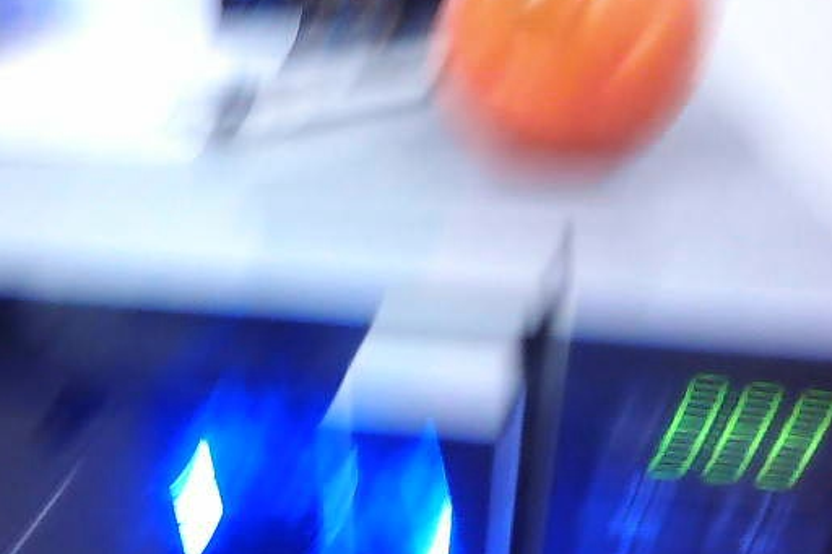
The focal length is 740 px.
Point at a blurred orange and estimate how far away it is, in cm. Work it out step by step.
Position in the image: (567, 30)
Edge pixels: (439, 47), (702, 47)
Span in pixels = 702 − 439 = 263 px
Physical span ≈ 7.0 cm
Depth = focal length × physical span ÷ span in pixels = 740 × 7.0 ÷ 263 = 19.7 cm
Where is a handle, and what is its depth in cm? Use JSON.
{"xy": [429, 411], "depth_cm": 15.5}
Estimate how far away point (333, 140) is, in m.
0.286
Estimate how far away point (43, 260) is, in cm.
20.7
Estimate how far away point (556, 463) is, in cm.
17.7
